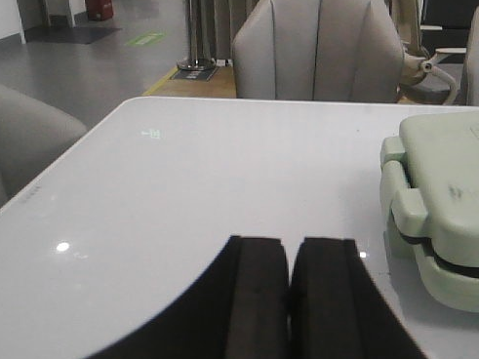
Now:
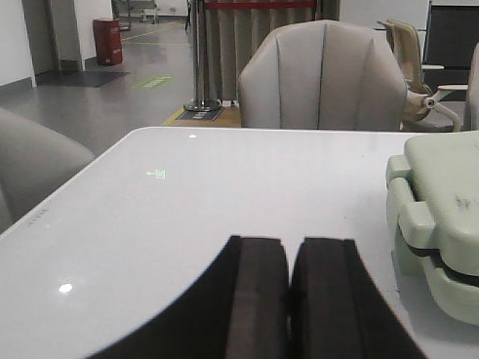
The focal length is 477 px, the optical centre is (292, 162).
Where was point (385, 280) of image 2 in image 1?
[377, 262]
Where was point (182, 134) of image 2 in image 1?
[176, 105]
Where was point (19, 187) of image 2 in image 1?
[12, 162]
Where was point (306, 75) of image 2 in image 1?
[302, 39]
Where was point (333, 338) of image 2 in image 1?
on the gripper
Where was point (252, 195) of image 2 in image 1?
[247, 172]
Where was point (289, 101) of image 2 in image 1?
[284, 66]
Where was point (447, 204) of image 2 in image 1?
[440, 193]
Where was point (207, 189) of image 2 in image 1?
[202, 165]
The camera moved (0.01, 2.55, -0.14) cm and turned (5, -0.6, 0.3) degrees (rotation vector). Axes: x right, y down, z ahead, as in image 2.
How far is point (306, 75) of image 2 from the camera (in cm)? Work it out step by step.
In image 1: (302, 39)
Lens distortion: small
Without the rotation = (302, 39) rotated by (-5, 0.6, -0.3) degrees = (306, 82)
Parallax in y = 82 - 75 = 7 px, too small to triangulate
Depth by eye ≈ 150.3 cm
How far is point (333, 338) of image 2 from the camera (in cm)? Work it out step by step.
In image 1: it moves with the camera, so can't triangulate
Depth by eye ≈ 7.9 cm
